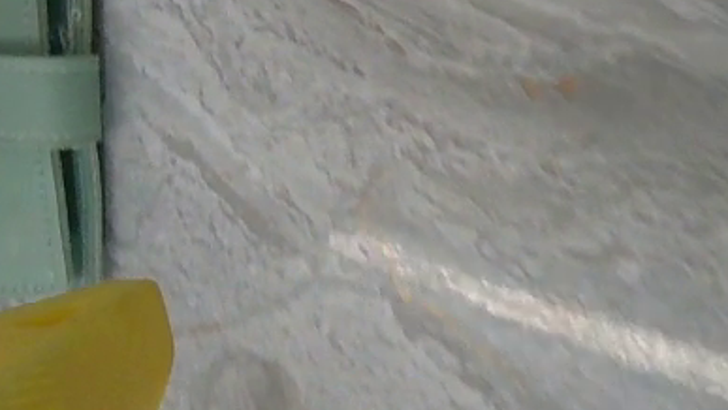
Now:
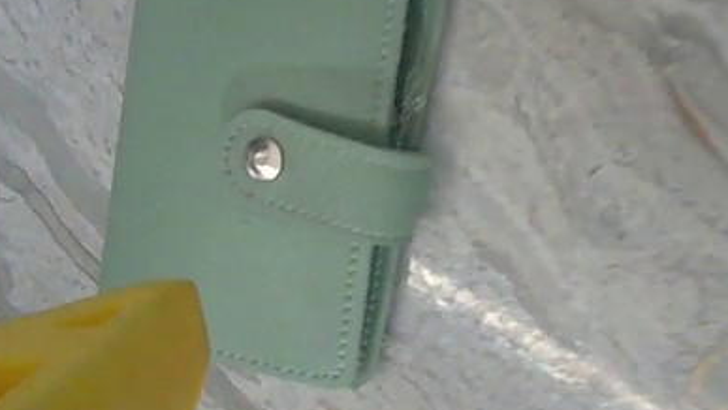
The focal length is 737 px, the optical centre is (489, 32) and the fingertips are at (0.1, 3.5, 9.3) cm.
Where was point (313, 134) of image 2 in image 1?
out of view
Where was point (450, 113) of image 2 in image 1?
[122, 23]
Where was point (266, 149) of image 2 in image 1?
out of view
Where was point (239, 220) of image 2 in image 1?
out of view
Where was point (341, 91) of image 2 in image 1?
out of view
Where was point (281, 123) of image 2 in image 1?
out of view
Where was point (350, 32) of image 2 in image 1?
out of view
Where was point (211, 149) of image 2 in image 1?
out of view
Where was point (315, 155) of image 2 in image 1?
out of view
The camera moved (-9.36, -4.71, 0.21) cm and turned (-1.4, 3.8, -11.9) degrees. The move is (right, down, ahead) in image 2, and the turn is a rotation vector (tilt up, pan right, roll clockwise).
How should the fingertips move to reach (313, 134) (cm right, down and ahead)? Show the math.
In image 1: out of view, so can't triangulate
Depth by eye ≈ 16.2 cm
Right of the camera = (x - centre x) · depth / focal length = (313 - 489) · 16.2 / 737 = -3.9 cm
Down from the camera = (y - centre y) · depth / focal length = (134 - 32) · 16.2 / 737 = 2.2 cm
Offset = (right, down, depth) - fingertips = (-3.9, 2.2, 16.2) - (0.1, 3.5, 9.3) = (-4.0, -1.3, 6.9) cm
Is that point where the fingertips would close? no
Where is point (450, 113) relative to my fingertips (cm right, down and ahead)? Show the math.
In image 1: (122, 23)
Lens distortion: small
Without the rotation = (122, 23) rotated by (1.4, -3.8, 11.9) degrees = (71, -79)
Shift in x = 71 - 450 = -379 px
Pixels from centre = 71 - 489 = -418 px
Depth = (focal length · move right - pixels from centre · move ahead) / shift = (737 · (-9.36) - (-418) · 0.21) / (-379) = (-6898.32 - (-87.78)) / (-379) = -6810.54 / (-379) = 18.0 cm
Right of the camera = (x - centre x) · depth / focal length = (450 - 489) · 18.0 / 737 = -1.0 cm
Down from the camera = (y - centre y) · depth / focal length = (113 - 32) · 18.0 / 737 = 2.0 cm
Offset = (right, down, depth) - fingertips = (-1.0, 2.0, 18.0) - (0.1, 3.5, 9.3) = (-1.1, -1.5, 8.7) cm
Is that point where the fingertips would close? no
